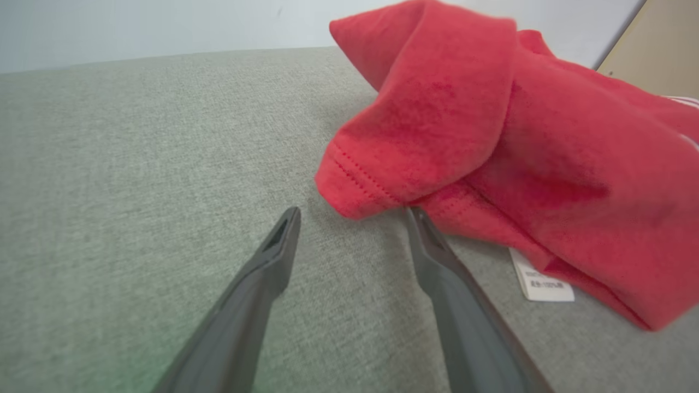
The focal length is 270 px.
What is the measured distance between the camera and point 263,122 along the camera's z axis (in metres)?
0.15

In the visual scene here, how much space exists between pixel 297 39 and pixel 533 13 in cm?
60.4

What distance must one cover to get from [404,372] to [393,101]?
0.09 metres

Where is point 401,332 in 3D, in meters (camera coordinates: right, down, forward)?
(0.018, 0.046, 0.084)

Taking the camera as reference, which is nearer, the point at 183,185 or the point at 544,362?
the point at 544,362

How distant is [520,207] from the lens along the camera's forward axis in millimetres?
100

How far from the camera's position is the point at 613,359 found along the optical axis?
0.09 meters

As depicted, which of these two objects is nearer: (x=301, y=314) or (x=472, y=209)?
(x=301, y=314)

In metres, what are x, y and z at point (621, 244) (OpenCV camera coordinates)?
(0.100, 0.020, 0.091)

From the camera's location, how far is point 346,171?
98 millimetres

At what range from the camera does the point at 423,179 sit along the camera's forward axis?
0.302 feet

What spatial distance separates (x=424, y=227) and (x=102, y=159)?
13.4cm

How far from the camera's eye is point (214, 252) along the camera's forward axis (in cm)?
9.0

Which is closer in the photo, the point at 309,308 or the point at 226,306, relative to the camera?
the point at 226,306

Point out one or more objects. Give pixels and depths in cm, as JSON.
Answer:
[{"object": "small white label", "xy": [540, 281], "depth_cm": 10.6}]

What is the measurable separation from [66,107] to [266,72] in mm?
119

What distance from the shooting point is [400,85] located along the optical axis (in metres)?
0.09

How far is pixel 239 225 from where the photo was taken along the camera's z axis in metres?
0.10
